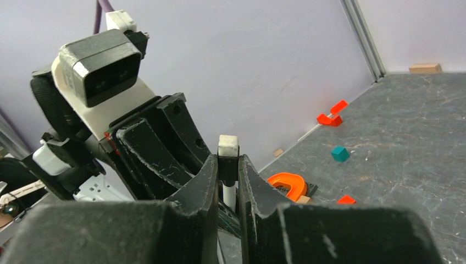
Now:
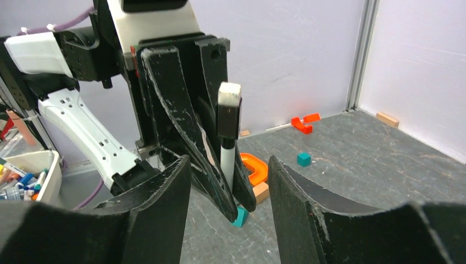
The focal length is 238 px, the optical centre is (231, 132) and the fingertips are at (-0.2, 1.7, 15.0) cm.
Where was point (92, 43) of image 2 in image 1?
[65, 139]
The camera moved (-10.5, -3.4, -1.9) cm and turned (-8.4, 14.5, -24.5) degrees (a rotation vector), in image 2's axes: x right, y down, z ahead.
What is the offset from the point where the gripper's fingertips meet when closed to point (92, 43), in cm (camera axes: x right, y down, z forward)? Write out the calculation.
In image 1: (65, 139)
Lens distortion: small
Without the rotation = (65, 139) rotated by (8.4, -14.5, 24.5) degrees = (-28, -4)
Shift in x = -28 - 92 = -120 px
Pixels from centre = -28 - 231 = -259 px
Depth = (focal length * move right - pixels from centre * move ahead) / shift = (238 * (-10.5) - (-259) * (-1.9)) / (-120) = (-2499 - 492.1) / (-120) = -2991.1 / (-120) = 24.9 cm
Right of the camera: about -14.7 cm
Down from the camera: about -9.5 cm
From the fingertips = (right, down, depth) - fingertips = (-14.7, -9.5, 24.9) - (-0.2, 1.7, 15.0) = (-14.5, -11.2, 9.9) cm
Would the fingertips close on that exact spot? no
